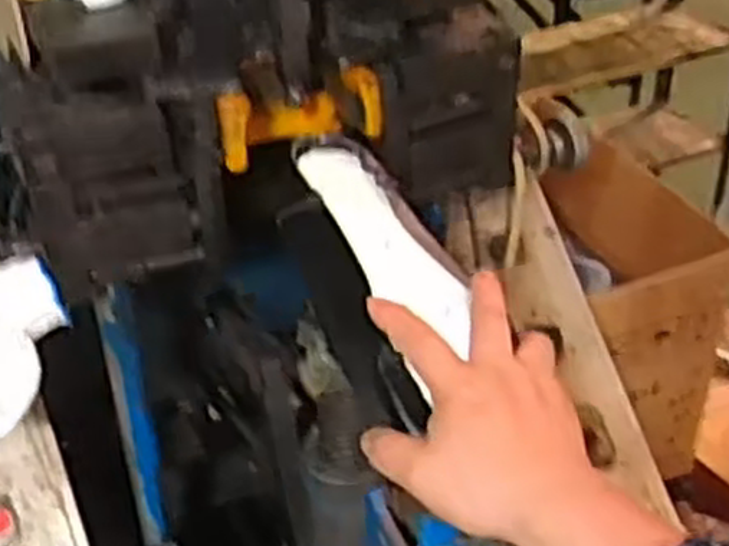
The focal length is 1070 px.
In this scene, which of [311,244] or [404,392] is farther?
[311,244]

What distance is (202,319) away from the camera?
1.12 m

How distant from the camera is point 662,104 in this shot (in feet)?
7.63

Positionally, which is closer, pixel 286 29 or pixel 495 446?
pixel 495 446

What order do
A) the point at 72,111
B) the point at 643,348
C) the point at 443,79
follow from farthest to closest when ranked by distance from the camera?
the point at 643,348, the point at 443,79, the point at 72,111

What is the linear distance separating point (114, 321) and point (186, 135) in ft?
0.54

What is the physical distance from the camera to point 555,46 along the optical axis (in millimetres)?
2112

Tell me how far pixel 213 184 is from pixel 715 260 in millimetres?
769

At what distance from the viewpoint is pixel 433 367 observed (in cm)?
57.0

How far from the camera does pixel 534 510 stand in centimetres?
49.4

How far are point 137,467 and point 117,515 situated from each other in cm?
6.6

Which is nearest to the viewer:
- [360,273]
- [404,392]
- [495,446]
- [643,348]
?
[495,446]

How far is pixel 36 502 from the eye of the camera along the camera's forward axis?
0.87 metres

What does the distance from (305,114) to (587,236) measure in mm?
936

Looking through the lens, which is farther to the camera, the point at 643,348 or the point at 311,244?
the point at 643,348

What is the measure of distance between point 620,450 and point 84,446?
19.90 inches

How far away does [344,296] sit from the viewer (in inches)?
25.13

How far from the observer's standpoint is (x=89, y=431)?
913 millimetres

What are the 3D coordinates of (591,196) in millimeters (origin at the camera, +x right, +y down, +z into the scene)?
(350, -118, 1650)

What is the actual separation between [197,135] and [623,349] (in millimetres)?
742

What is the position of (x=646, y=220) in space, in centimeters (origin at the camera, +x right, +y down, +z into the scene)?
(39.8, -7.3, 150.5)

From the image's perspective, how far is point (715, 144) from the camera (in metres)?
2.25

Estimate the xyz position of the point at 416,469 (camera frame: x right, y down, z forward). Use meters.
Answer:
(0.026, 0.100, 0.538)
